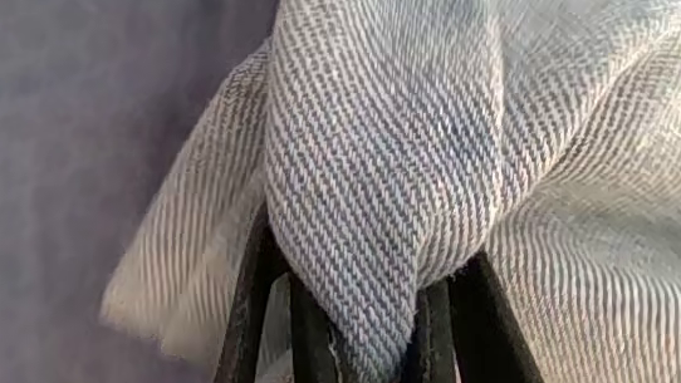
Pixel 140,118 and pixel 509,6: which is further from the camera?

Pixel 140,118.

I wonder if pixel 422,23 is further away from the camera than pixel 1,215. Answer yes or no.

No.

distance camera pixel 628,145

Approx. 137mm.

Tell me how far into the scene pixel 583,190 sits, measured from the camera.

Approx. 141mm.

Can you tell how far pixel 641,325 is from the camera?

Approx. 139mm.

